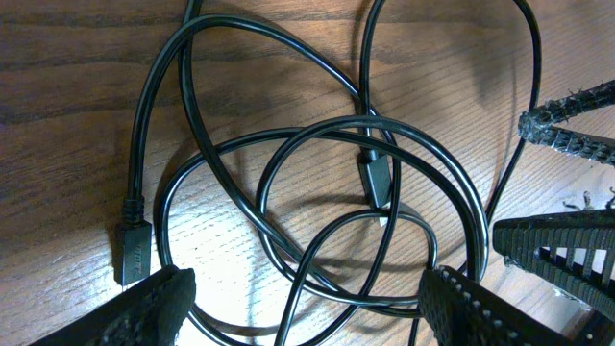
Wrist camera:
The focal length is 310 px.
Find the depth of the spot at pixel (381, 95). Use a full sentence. Looking through the camera, the spot at pixel (381, 95) is about 0.166 m away.
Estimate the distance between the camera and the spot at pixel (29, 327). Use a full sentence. The spot at pixel (29, 327) appears at a camera distance of 0.103 m.
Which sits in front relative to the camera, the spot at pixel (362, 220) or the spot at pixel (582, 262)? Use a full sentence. Measured from the camera, the closer of the spot at pixel (362, 220) and the spot at pixel (582, 262) is the spot at pixel (582, 262).
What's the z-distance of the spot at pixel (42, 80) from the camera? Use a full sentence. Seen from the camera, the spot at pixel (42, 80) lies at a depth of 0.096 m.
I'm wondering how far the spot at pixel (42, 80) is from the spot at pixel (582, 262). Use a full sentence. distance from the spot at pixel (582, 262) to the spot at pixel (42, 80) is roughly 0.193 m
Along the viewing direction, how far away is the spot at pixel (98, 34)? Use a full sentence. Looking through the camera, the spot at pixel (98, 34) is about 0.101 m away.
